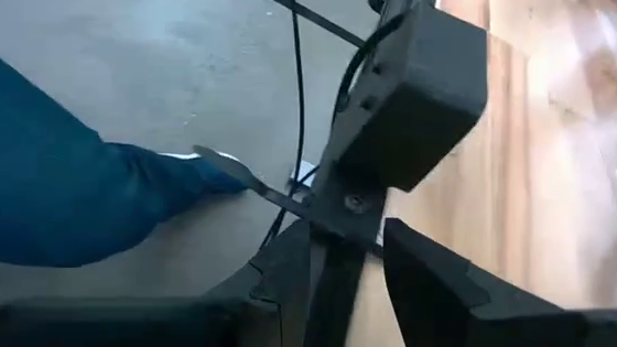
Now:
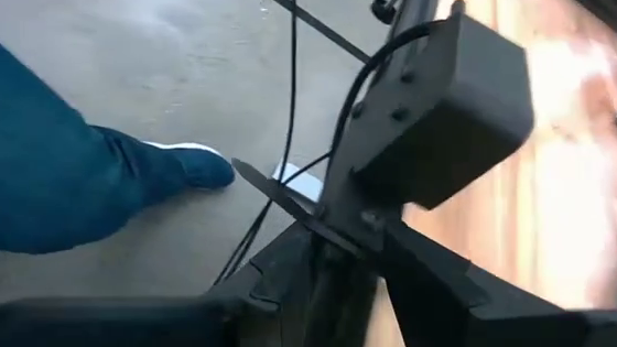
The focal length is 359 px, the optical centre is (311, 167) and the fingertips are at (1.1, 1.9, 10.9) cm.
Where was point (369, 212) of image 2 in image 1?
[351, 196]
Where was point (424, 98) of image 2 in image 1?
[387, 86]
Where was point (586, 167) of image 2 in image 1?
[588, 141]
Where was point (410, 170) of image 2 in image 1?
[382, 155]
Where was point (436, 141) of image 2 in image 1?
[402, 128]
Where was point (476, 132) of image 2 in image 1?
[436, 115]
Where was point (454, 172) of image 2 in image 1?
[424, 157]
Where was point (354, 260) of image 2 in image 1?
[340, 246]
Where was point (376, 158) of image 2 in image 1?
[350, 147]
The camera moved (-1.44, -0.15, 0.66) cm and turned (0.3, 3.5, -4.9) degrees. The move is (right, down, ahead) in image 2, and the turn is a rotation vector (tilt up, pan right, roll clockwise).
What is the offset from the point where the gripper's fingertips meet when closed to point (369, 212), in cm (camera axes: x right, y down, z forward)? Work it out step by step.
Match in image 1: (351, 196)
Lens distortion: small
Without the rotation = (351, 196) rotated by (-0.3, -3.5, 4.9) degrees = (326, 200)
Shift in x = 326 - 369 = -43 px
Pixels from centre = 326 - 311 = 15 px
Depth = (focal length * move right - pixels from centre * move ahead) / shift = (359 * (-1.44) - 15 * 0.66) / (-43) = (-516.96 - 9.9) / (-43) = -526.86 / (-43) = 12.3 cm
Right of the camera = (x - centre x) * depth / focal length = (369 - 311) * 12.3 / 359 = 2.0 cm
Down from the camera = (y - centre y) * depth / focal length = (212 - 167) * 12.3 / 359 = 1.5 cm
From the fingertips = (right, down, depth) - fingertips = (2.0, 1.5, 12.3) - (1.1, 1.9, 10.9) = (0.9, -0.4, 1.4) cm
Between the fingers? maybe
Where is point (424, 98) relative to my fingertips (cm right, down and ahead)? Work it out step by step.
Match in image 1: (387, 86)
Lens distortion: small
Without the rotation = (387, 86) rotated by (-0.3, -3.5, 4.9) degrees = (371, 95)
Shift in x = 371 - 424 = -53 px
Pixels from centre = 371 - 311 = 60 px
Depth = (focal length * move right - pixels from centre * move ahead) / shift = (359 * (-1.44) - 60 * 0.66) / (-53) = (-516.96 - 39.6) / (-53) = -556.56 / (-53) = 10.5 cm
Right of the camera = (x - centre x) * depth / focal length = (424 - 311) * 10.5 / 359 = 3.3 cm
Down from the camera = (y - centre y) * depth / focal length = (98 - 167) * 10.5 / 359 = -2.0 cm
From the fingertips = (right, down, depth) - fingertips = (3.3, -2.0, 10.5) - (1.1, 1.9, 10.9) = (2.2, -3.9, -0.4) cm
Between the fingers? no
